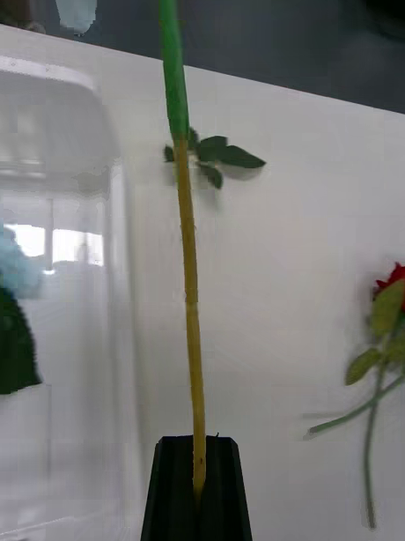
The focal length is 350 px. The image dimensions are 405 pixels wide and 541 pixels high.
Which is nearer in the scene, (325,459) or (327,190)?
(325,459)

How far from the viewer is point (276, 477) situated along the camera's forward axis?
0.349 meters

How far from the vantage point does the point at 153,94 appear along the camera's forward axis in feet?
1.486

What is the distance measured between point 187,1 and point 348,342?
1900 mm

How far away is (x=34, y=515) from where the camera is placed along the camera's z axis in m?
0.263

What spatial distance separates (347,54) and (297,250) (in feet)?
6.934

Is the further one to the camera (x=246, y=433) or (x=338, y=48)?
(x=338, y=48)

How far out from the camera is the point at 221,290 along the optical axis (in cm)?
39.6

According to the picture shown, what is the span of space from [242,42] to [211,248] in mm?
1739

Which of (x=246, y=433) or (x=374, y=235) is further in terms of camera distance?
(x=374, y=235)

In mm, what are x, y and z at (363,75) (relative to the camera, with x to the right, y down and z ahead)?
(931, -1133, 2003)

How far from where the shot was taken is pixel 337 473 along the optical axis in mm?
373

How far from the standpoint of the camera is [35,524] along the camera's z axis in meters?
0.259

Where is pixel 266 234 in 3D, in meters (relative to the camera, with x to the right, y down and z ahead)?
(0.081, -0.046, 0.443)

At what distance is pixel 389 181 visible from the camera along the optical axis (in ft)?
1.855

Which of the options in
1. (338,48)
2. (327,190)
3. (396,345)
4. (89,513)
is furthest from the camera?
(338,48)

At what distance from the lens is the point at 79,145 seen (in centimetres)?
33.4

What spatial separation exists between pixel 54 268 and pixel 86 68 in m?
0.271

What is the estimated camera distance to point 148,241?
0.383 m

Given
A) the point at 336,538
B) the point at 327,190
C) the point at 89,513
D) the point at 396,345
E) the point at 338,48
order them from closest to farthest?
the point at 89,513 → the point at 336,538 → the point at 396,345 → the point at 327,190 → the point at 338,48

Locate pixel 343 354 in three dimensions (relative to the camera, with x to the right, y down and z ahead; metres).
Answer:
(0.174, 0.104, 0.425)

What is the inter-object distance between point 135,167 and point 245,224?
0.150m

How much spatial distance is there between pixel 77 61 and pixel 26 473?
1.489 feet
